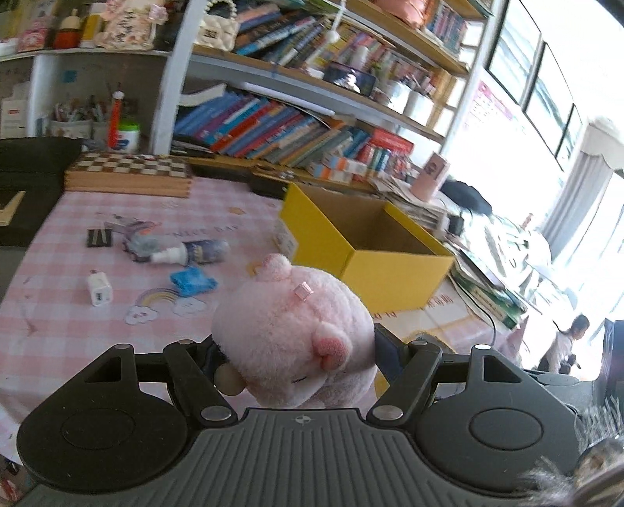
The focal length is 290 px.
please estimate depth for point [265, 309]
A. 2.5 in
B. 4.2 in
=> B
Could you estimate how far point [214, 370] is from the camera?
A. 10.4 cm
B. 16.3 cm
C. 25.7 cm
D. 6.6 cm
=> A
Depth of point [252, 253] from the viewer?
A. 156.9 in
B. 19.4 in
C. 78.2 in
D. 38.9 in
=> B
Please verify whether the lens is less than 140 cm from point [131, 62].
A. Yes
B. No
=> A
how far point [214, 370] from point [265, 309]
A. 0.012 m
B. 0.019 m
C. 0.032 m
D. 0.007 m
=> C
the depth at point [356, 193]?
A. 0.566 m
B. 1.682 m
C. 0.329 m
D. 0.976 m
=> D
